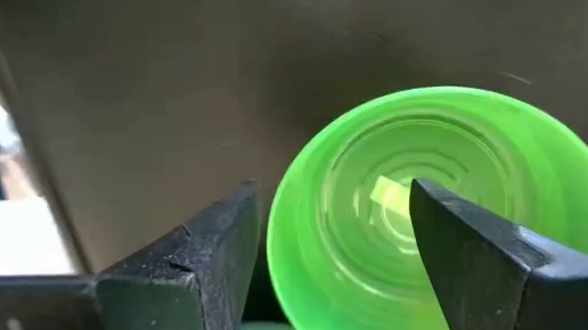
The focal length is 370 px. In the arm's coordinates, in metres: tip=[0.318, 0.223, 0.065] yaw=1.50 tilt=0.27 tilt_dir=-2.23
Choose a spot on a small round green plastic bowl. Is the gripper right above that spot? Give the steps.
Small round green plastic bowl: at (480, 166)
Where the gripper would land: (363, 152)
Offset right in the image ≈ 0.050 m
Offset up in the image ≈ -0.006 m
Image right, in the arm's axes = (cos(yaw), sin(yaw)) = (cos(1.50), sin(1.50)) = (0.071, 0.997)
Image up, in the arm's axes = (-sin(yaw), cos(yaw)) = (-0.997, 0.071)
Move = offset right × image right + offset up × image up = 0.050 × (0.071, 0.997) + (-0.006) × (-0.997, 0.071) = (0.010, 0.049) m
Goal = tip + move = (0.318, 0.223) + (0.010, 0.049) = (0.328, 0.272) m
Length of the move = √(0.010² + 0.049²) = 0.050 m
Lined up (within 0.02 m)? 0.050 ≥ 0.02, so no
